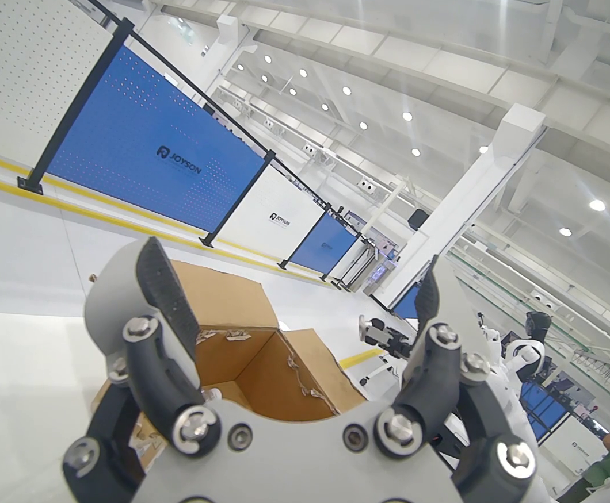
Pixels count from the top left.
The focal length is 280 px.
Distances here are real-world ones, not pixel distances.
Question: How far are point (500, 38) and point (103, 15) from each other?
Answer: Estimated: 25.3 feet.

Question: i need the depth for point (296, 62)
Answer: Estimated at 29.8 feet.

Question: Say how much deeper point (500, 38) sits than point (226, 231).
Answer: Estimated 8.9 feet.

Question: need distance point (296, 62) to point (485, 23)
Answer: It's about 18.7 feet.

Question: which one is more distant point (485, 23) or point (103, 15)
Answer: Point (485, 23) is further away.

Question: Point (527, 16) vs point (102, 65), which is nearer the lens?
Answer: Point (102, 65) is nearer.

